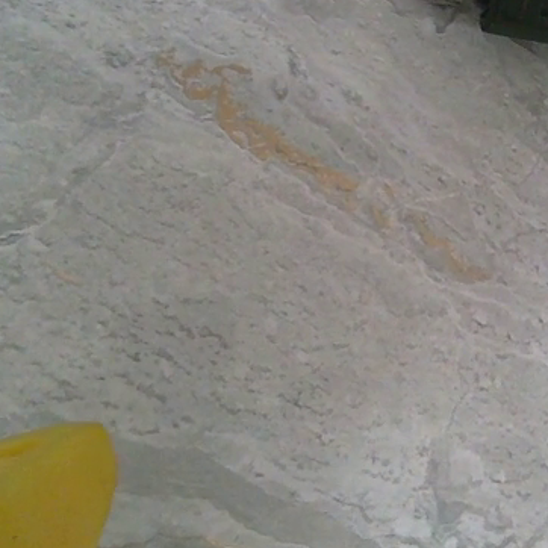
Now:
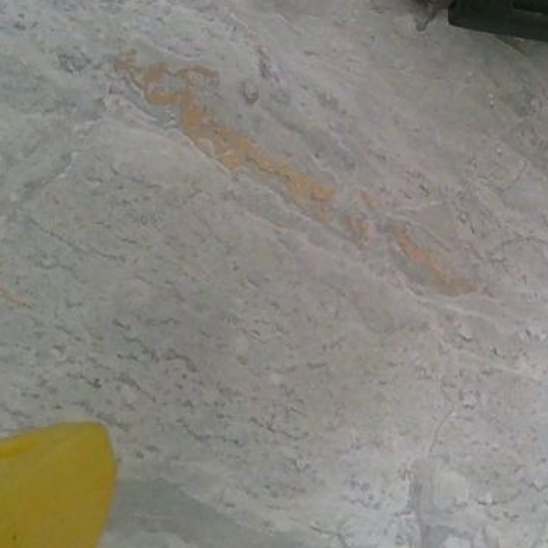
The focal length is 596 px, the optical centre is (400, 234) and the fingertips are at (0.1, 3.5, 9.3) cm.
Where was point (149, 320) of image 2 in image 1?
[185, 299]
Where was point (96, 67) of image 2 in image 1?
[139, 63]
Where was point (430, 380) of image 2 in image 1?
[448, 363]
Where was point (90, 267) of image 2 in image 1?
[131, 248]
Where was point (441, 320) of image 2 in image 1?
[458, 306]
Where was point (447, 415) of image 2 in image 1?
[463, 396]
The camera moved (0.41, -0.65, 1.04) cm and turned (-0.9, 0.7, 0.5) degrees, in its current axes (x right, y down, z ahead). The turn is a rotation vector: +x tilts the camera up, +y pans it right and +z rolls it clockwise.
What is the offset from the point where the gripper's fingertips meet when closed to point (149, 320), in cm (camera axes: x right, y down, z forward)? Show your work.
Match in image 1: (185, 299)
Lens distortion: small
With the camera's turn undone = (185, 299) rotated by (0.9, -0.7, -0.5) degrees = (178, 292)
Shift in x = 178 - 149 = 29 px
Pixels from centre = 178 - 400 = -222 px
Depth = (focal length * move right - pixels from centre * move ahead) / shift = (596 * 0.41 - (-222) * 1.04) / 29 = (244.36 - (-230.88)) / 29 = 475.24 / 29 = 16.4 cm
Right of the camera = (x - centre x) * depth / focal length = (149 - 400) * 16.4 / 596 = -6.9 cm
Down from the camera = (y - centre y) * depth / focal length = (320 - 234) * 16.4 / 596 = 2.4 cm
From the fingertips = (right, down, depth) - fingertips = (-6.9, 2.4, 16.4) - (0.1, 3.5, 9.3) = (-7.0, -1.1, 7.1) cm
Between the fingers? no
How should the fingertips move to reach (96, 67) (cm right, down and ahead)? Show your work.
Match in image 1: (139, 63)
Lens distortion: small, but the parallax is too slight for a reliable depth
Estimated depth ≈ 16.3 cm
Right of the camera = (x - centre x) * depth / focal length = (96 - 400) * 16.3 / 596 = -8.3 cm
Down from the camera = (y - centre y) * depth / focal length = (67 - 234) * 16.3 / 596 = -4.6 cm
From the fingertips = (right, down, depth) - fingertips = (-8.3, -4.6, 16.3) - (0.1, 3.5, 9.3) = (-8.4, -8.1, 7.0) cm
Between the fingers? no
